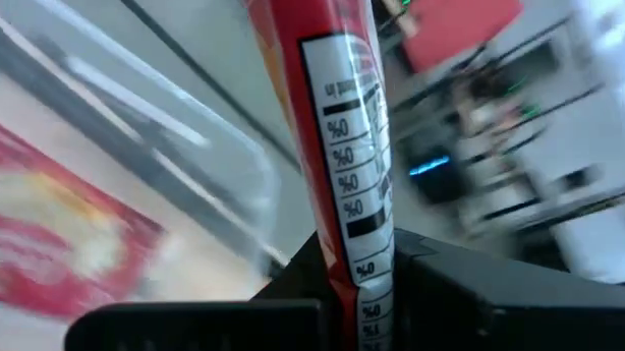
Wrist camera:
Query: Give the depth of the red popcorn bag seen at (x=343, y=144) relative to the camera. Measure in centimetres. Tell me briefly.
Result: The distance from the camera to the red popcorn bag seen at (x=343, y=144) is 5.4 cm.
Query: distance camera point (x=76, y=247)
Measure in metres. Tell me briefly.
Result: The camera is separated from point (x=76, y=247) by 0.308 m.
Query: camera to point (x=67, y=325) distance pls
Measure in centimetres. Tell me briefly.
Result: Point (x=67, y=325) is at a depth of 27.6 cm.
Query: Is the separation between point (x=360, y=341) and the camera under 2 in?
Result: no
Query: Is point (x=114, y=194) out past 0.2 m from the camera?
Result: yes
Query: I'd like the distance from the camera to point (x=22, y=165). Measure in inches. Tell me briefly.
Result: The depth of point (x=22, y=165) is 11.9 in.
